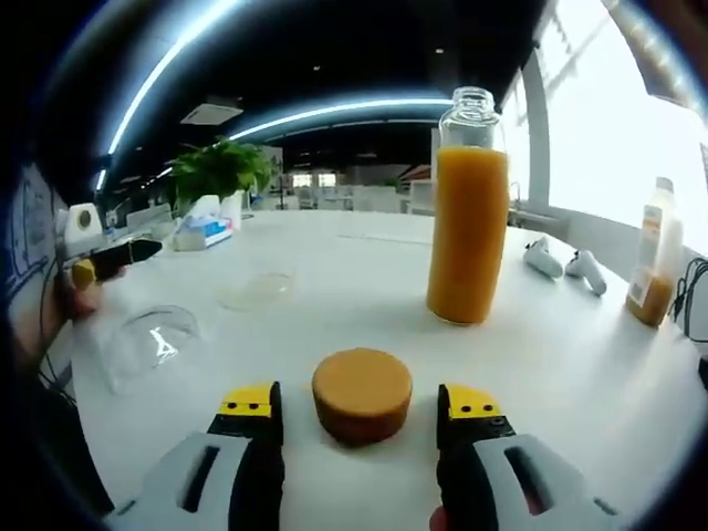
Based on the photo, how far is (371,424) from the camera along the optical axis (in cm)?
8.0

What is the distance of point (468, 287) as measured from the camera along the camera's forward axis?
18.5cm

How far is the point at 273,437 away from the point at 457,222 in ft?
0.59

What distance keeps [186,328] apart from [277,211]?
1065mm

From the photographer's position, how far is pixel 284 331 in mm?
183

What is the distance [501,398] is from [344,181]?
5071mm

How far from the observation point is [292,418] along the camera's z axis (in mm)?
96

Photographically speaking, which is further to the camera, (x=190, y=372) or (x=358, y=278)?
(x=358, y=278)

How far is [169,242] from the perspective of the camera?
42.9 cm

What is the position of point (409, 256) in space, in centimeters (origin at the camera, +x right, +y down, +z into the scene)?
(7.6, -2.7, 39.3)

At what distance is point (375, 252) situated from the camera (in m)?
0.41

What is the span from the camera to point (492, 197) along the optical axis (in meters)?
0.16

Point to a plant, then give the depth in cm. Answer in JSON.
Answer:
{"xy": [216, 166], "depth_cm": 52.1}

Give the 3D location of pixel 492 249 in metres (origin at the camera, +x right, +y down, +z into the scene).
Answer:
(0.105, -0.018, 0.172)

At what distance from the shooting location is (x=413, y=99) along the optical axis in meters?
3.20

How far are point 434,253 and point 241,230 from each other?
2.108 ft

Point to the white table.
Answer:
(575, 354)

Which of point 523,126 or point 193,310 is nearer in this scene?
point 193,310

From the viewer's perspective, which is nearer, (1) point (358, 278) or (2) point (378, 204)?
(1) point (358, 278)
